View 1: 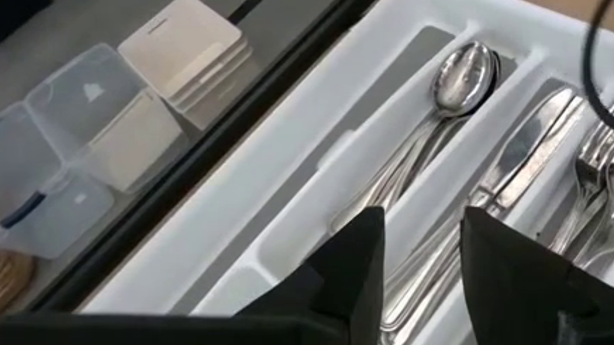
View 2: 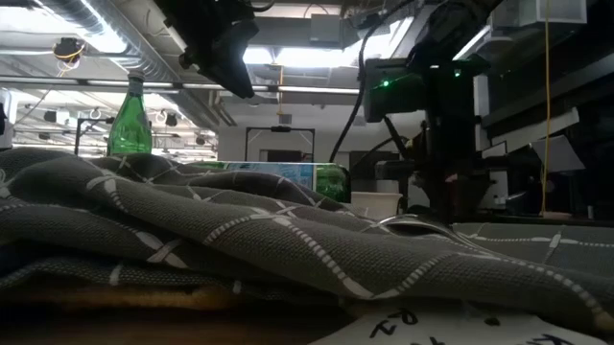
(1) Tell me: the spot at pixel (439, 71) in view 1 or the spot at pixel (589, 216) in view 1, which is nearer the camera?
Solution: spot at pixel (589, 216) in view 1
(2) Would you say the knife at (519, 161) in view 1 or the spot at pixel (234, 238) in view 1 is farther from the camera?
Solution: spot at pixel (234, 238) in view 1
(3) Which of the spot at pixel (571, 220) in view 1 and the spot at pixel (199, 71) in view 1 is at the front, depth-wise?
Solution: spot at pixel (571, 220) in view 1
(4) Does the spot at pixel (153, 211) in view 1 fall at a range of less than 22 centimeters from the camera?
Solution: no
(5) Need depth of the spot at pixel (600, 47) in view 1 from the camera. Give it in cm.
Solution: 28.4
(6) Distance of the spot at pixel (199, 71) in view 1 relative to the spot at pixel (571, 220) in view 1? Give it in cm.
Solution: 127.2
